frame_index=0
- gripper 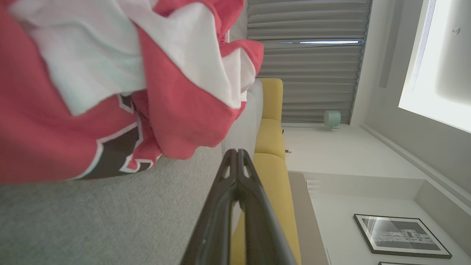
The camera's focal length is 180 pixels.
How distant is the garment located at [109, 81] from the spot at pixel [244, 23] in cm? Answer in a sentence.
The segment joining the spot at pixel [244, 23] and the garment located at [109, 81] has a length of 336 centimeters.
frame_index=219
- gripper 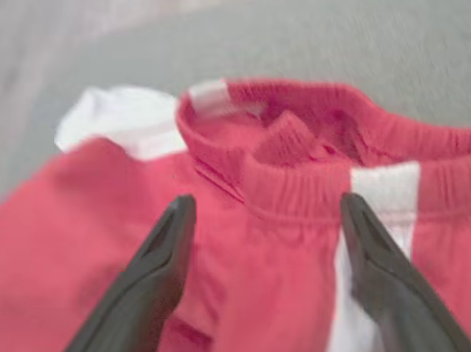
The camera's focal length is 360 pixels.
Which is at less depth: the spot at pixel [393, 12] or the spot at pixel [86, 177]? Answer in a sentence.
The nearer to the camera, of the spot at pixel [393, 12] and the spot at pixel [86, 177], is the spot at pixel [86, 177].
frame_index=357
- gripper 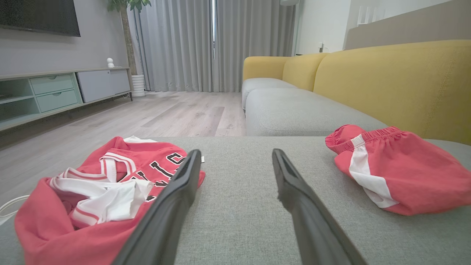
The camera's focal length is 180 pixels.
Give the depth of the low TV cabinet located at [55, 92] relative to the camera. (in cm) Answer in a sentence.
From the lens, the low TV cabinet located at [55, 92] is about 155 centimeters away.
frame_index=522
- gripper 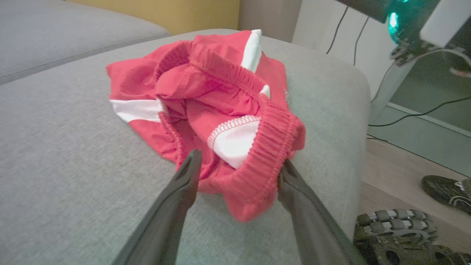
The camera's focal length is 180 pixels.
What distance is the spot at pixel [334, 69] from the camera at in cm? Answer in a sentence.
Looking through the camera, the spot at pixel [334, 69] is about 38 centimeters away.
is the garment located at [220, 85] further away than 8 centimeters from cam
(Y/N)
Y
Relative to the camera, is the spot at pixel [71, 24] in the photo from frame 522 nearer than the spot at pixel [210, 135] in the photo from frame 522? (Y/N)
N
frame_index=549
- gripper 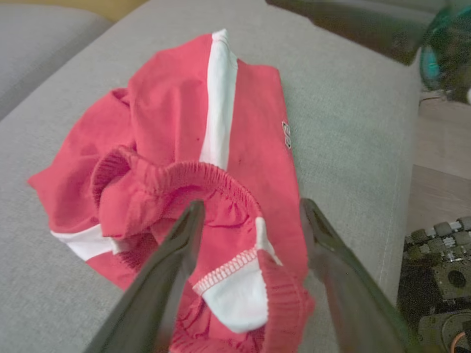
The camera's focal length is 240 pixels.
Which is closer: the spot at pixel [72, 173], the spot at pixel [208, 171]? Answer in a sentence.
Between the spot at pixel [208, 171] and the spot at pixel [72, 173], the nearer to the camera turns out to be the spot at pixel [208, 171].
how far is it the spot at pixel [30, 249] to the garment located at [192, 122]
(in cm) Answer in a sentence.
The segment joining the spot at pixel [30, 249] and the garment located at [192, 122] has a length of 17 centimeters.
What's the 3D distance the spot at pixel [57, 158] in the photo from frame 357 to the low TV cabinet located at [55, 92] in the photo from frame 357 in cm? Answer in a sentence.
A straight line from the spot at pixel [57, 158] in the photo from frame 357 to the low TV cabinet located at [55, 92] in the photo from frame 357 would be 85 centimeters long.
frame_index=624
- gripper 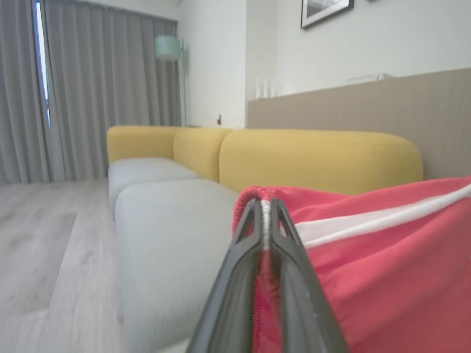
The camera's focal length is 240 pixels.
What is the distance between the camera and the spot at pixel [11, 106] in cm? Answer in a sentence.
The camera sees the spot at pixel [11, 106] at a depth of 278 centimeters.
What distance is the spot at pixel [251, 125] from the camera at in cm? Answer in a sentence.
Measured from the camera, the spot at pixel [251, 125] is 186 centimeters away.
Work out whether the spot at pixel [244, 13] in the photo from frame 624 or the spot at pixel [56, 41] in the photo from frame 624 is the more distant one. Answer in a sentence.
Given the spot at pixel [244, 13] in the photo from frame 624 and the spot at pixel [56, 41] in the photo from frame 624, the farther one from the lens is the spot at pixel [56, 41] in the photo from frame 624.
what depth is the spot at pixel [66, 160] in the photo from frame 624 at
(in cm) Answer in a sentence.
The range from the camera to the spot at pixel [66, 160] in the photo from frame 624 is 309 centimeters.
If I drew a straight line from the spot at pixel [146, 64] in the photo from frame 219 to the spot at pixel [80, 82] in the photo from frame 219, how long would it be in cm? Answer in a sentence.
Taking depth into account, the spot at pixel [146, 64] in the photo from frame 219 and the spot at pixel [80, 82] in the photo from frame 219 are 6 centimeters apart.
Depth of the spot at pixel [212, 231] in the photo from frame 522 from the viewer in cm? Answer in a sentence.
The z-distance from the camera to the spot at pixel [212, 231] in the photo from frame 522 is 13 centimeters.
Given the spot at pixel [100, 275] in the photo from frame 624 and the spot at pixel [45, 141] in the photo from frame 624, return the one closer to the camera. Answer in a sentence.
Between the spot at pixel [100, 275] in the photo from frame 624 and the spot at pixel [45, 141] in the photo from frame 624, the lens is nearest to the spot at pixel [100, 275] in the photo from frame 624.
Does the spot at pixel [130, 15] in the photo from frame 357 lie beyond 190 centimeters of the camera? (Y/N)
Y
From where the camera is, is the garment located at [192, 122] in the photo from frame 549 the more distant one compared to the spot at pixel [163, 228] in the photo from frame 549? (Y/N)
Y
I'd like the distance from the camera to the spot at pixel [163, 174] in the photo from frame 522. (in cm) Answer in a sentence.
The spot at pixel [163, 174] in the photo from frame 522 lies at roughly 15 centimeters from the camera.
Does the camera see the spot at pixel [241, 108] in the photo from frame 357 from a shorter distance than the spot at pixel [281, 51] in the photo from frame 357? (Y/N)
Y
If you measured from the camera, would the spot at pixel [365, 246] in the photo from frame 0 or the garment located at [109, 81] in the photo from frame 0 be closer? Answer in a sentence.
Of the spot at pixel [365, 246] in the photo from frame 0 and the garment located at [109, 81] in the photo from frame 0, the shallower in depth is the garment located at [109, 81] in the photo from frame 0.
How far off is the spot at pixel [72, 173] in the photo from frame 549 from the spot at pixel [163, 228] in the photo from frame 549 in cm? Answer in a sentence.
Measured point to point, the spot at pixel [163, 228] in the photo from frame 549 and the spot at pixel [72, 173] in the photo from frame 549 are 9 centimeters apart.
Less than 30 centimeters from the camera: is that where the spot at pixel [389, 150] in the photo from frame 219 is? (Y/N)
Y
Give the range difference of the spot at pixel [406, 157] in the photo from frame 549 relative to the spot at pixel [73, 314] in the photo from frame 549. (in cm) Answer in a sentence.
The additional distance from the camera to the spot at pixel [406, 157] in the photo from frame 549, beyond the spot at pixel [73, 314] in the photo from frame 549, is 5 centimeters.
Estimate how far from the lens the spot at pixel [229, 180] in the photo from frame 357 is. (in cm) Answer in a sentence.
Looking through the camera, the spot at pixel [229, 180] in the photo from frame 357 is about 30 centimeters away.
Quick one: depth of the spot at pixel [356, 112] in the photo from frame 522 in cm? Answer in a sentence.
The estimated depth of the spot at pixel [356, 112] in the photo from frame 522 from the camera is 27 centimeters.
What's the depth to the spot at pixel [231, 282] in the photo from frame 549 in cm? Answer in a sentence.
The camera depth at the spot at pixel [231, 282] in the photo from frame 549 is 13 centimeters.
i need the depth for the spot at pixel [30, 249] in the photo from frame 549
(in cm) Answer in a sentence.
The spot at pixel [30, 249] in the photo from frame 549 appears at a camera distance of 20 centimeters.
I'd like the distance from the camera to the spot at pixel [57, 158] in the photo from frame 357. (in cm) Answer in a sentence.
The estimated depth of the spot at pixel [57, 158] in the photo from frame 357 from the camera is 112 centimeters.
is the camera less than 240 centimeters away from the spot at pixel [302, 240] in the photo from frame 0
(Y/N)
Y
